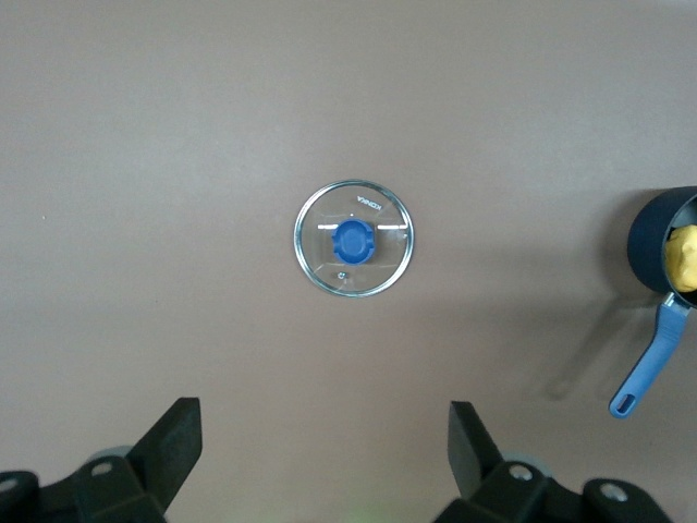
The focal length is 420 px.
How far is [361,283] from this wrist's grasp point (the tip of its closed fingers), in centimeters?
46.9

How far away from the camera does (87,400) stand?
0.67m

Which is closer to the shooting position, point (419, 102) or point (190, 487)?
point (419, 102)

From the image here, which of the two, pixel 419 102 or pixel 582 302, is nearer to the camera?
pixel 419 102

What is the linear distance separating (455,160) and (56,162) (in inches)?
22.81

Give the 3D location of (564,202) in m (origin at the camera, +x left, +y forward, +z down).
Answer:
(-0.307, 0.606, -0.092)

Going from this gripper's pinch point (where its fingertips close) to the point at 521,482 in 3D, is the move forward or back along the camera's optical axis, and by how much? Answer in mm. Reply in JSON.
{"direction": "back", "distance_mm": 63}

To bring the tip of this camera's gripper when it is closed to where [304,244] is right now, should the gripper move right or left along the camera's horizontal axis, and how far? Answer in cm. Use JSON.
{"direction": "left", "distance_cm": 6.0}

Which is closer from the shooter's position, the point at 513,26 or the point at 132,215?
the point at 513,26

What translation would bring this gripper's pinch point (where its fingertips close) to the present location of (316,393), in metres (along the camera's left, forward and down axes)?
(0.045, 0.495, 0.137)

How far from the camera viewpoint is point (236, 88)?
1.934 ft

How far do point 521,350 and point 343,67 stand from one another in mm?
490

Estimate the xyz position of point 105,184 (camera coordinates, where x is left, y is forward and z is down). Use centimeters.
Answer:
(36.2, 61.4, -12.0)

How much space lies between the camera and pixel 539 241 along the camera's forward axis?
2.019ft

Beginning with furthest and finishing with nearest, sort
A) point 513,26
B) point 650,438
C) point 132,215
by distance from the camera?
point 650,438 → point 132,215 → point 513,26

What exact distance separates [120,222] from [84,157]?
10.5 centimetres

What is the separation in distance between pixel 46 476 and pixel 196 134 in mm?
612

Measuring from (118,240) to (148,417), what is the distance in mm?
286

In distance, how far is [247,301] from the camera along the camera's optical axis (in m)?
0.64

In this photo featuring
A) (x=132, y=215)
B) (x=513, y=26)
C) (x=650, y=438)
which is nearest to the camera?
(x=513, y=26)

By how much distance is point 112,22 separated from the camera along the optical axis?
57.9 cm

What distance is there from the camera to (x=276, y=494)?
68.9 cm

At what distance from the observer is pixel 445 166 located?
601 mm

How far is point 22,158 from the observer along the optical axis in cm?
61.0

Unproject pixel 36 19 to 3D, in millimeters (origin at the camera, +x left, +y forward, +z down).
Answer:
(435, 580, -341)

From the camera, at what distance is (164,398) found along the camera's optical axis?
66.6 centimetres

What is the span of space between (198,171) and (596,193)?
1.883 feet
